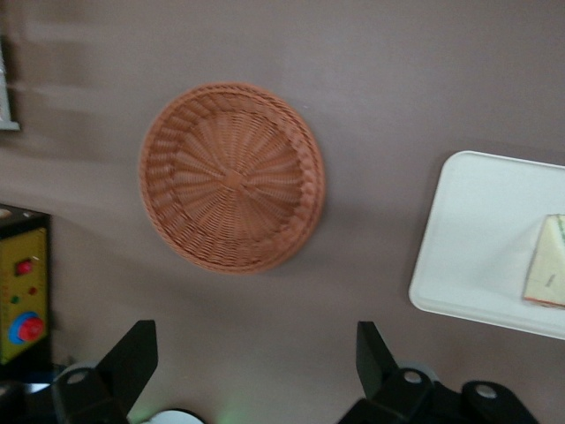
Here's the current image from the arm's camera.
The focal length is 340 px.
Distance from pixel <484, 320> to pixel <525, 19>, in millimeters?

450 mm

Tell me the distance from the camera to the tray seen at <468, 256>. Give it in millimeters.

544 mm

